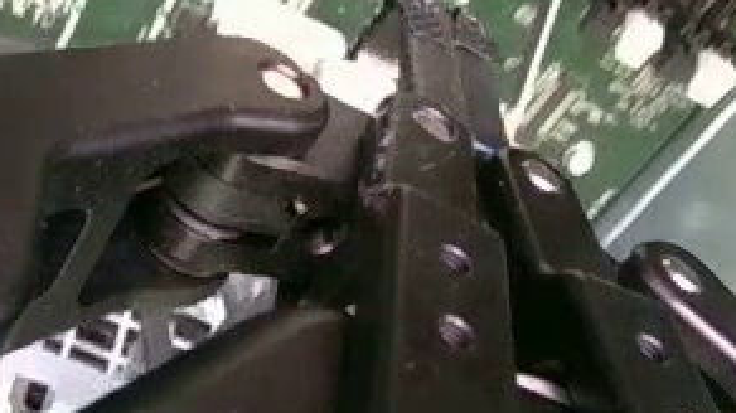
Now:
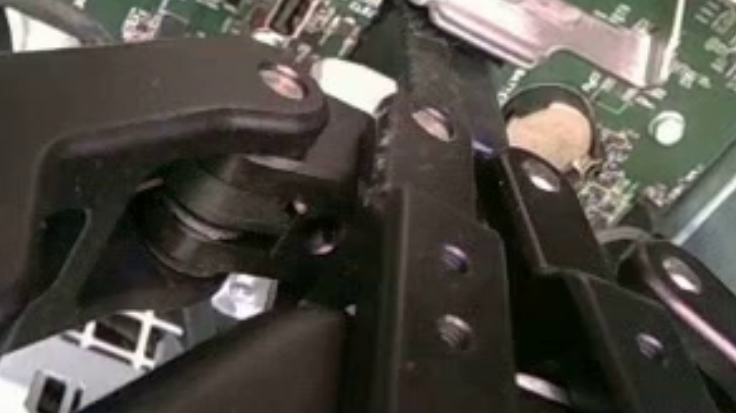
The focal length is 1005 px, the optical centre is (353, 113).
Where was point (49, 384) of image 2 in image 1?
[31, 387]
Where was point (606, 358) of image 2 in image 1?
on the gripper
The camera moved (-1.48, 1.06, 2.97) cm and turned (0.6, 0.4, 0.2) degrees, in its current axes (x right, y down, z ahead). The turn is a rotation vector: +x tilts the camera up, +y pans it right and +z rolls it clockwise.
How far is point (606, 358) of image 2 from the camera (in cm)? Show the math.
Match in image 1: it moves with the camera, so can't triangulate
Estimated depth ≈ 9.0 cm
